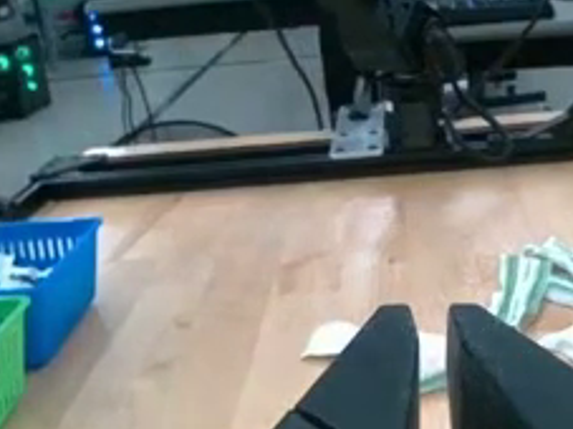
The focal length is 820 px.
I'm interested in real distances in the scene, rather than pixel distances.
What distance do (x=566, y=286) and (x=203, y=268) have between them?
0.853 feet

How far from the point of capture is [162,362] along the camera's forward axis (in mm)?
488

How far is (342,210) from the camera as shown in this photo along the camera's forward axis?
68.2 cm

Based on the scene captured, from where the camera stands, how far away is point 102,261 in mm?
647

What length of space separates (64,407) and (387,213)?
313mm

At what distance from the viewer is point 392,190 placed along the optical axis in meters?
0.714

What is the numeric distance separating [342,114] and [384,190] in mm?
152

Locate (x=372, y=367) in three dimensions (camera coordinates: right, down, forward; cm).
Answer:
(0.9, 1.6, 8.4)

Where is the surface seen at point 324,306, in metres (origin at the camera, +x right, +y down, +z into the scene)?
(0.025, 0.059, 0.527)

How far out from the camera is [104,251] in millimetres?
670

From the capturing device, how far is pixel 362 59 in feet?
2.371

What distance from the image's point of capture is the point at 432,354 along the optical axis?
44.7 centimetres

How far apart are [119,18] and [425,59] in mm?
617

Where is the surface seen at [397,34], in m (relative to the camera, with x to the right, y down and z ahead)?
(0.098, -0.157, 0.702)

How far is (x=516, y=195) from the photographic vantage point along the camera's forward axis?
669 millimetres

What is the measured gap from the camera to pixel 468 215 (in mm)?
641

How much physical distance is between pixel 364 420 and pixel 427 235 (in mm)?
550
